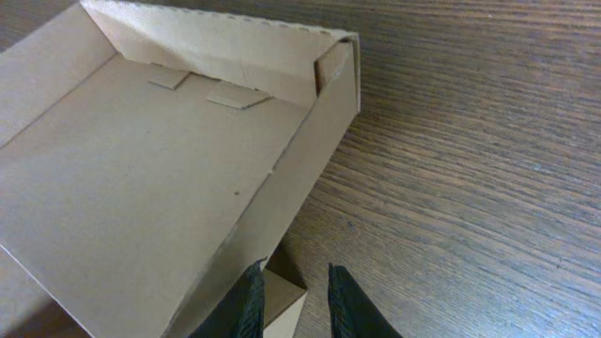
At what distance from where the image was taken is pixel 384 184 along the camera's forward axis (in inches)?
6.15

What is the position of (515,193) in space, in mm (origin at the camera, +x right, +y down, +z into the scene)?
(94, 11, 130)

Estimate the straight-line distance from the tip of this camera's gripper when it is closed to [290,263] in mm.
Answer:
92

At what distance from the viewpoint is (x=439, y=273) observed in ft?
0.477

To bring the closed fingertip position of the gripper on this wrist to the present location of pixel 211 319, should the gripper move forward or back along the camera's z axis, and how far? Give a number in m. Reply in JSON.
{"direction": "back", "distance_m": 0.034}

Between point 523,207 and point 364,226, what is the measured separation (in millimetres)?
71

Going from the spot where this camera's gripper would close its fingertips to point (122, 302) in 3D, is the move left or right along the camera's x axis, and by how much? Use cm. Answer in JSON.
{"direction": "left", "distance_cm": 6.5}

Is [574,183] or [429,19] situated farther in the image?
[429,19]

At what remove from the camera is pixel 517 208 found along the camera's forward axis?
5.12 inches

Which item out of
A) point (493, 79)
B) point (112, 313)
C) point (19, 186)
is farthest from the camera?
point (19, 186)

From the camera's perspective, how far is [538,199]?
0.127 m

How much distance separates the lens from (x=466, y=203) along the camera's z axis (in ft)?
0.457

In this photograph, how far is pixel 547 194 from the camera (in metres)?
0.125

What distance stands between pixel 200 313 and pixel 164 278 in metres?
0.033

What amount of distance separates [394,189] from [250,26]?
10.4 centimetres

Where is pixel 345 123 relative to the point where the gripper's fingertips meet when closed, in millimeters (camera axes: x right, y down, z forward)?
(21, -55, 41)

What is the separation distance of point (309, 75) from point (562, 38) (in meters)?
0.103

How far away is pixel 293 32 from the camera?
125mm

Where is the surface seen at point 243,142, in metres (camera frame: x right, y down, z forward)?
(-0.026, -0.012, 0.146)

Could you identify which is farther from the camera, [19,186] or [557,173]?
[19,186]

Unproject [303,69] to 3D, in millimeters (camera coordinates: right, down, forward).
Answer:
(3, -44, 137)

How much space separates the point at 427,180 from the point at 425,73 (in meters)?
0.051

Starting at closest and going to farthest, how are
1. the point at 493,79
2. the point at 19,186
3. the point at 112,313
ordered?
the point at 112,313 < the point at 493,79 < the point at 19,186

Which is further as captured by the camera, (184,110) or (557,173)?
(184,110)

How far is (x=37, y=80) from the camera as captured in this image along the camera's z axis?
0.608 ft

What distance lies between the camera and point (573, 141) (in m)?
0.121

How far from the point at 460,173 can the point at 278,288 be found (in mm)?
113
